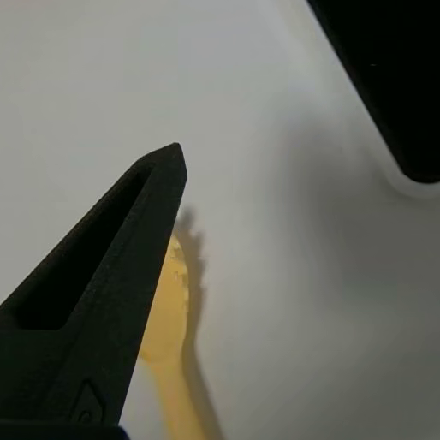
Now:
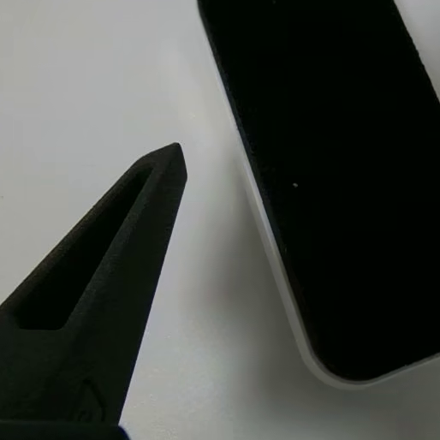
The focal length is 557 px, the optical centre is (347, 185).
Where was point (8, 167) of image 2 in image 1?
[162, 95]
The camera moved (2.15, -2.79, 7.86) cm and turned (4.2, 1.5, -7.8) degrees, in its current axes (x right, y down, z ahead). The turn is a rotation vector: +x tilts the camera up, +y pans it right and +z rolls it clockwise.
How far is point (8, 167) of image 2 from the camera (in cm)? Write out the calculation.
In image 1: (162, 95)
Lens distortion: small
Corrected for the turn = (162, 95) rotated by (-4.2, -1.5, 7.8) degrees = (159, 111)
Shift in x = 159 - 8 = 151 px
Pixels from centre = 159 - 347 = -188 px
Depth = (focal length * move right - pixels from centre * move ahead) / shift = (557 * 2.15 - (-188) * 7.86) / 151 = (1197.55 - (-1477.68)) / 151 = 2675.23 / 151 = 17.7 cm
